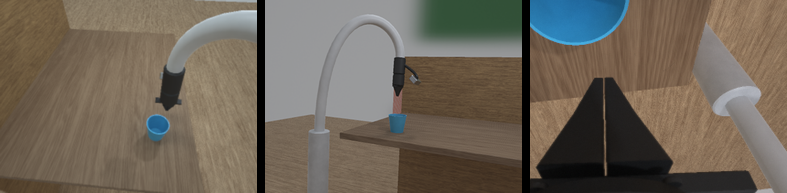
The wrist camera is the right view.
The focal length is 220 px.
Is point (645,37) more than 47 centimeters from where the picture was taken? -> No
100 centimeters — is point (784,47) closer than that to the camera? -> No
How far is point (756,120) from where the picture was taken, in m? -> 0.413 meters
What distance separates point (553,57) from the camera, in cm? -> 28.8 centimeters
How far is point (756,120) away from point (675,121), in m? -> 1.895 meters
